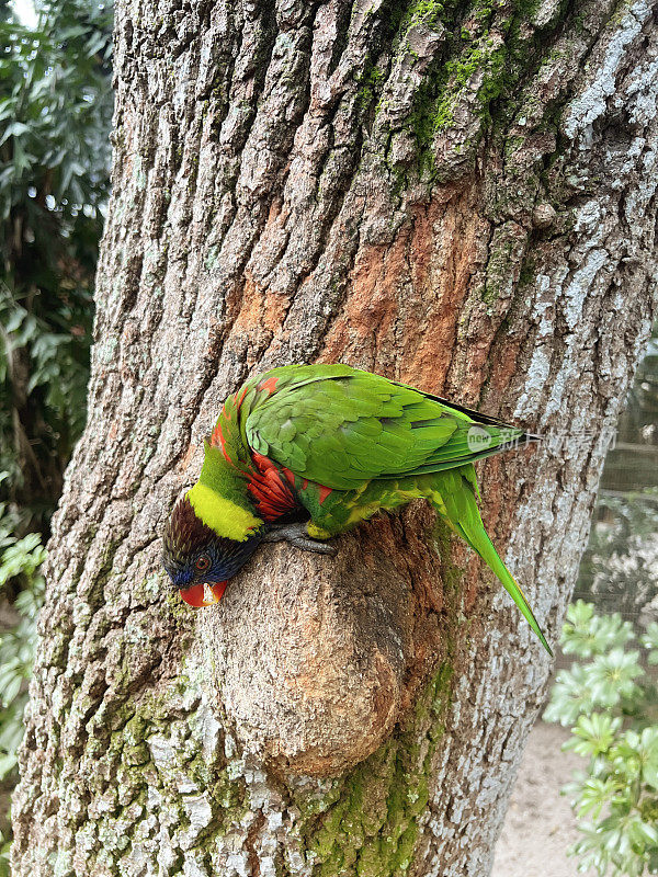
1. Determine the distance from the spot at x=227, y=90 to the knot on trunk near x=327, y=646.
31.0 cm.
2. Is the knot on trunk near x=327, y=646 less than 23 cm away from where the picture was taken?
No.
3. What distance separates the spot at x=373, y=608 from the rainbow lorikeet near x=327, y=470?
7.5 cm.
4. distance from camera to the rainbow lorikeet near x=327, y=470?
36.1 cm.
